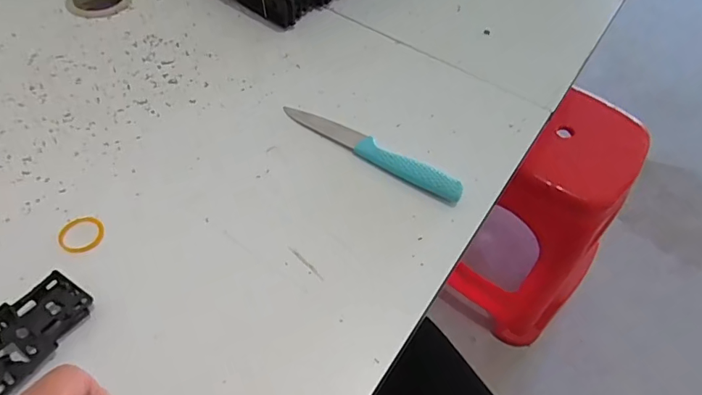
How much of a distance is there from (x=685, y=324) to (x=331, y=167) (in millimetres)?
1411

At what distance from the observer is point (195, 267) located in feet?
1.157

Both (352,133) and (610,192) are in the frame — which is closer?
(352,133)

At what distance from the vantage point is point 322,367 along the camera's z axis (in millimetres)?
316

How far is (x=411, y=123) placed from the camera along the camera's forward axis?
0.452m

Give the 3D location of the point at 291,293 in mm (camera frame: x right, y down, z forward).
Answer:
(-44, 71, 345)

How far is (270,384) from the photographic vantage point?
30.8 cm

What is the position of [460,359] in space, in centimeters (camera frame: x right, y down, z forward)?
(13.7, 20.4, 59.1)

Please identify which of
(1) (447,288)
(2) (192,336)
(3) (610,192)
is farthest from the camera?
(1) (447,288)

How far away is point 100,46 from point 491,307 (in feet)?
3.064

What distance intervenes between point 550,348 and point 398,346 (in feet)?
3.067

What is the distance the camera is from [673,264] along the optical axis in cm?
131.2

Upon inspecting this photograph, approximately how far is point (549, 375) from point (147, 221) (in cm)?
103.5

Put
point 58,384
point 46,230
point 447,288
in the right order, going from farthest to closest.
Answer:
point 447,288 → point 46,230 → point 58,384

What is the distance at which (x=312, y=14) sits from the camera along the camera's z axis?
0.550m

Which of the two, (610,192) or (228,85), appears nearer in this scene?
(228,85)

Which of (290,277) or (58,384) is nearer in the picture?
(58,384)

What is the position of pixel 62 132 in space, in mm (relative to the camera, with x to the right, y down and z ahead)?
(-261, -58, 425)

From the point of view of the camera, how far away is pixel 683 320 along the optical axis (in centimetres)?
134.9

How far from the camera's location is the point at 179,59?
0.490 m

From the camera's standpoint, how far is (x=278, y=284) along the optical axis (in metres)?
0.348

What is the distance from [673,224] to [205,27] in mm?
1346

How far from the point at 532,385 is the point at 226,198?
3.246 ft
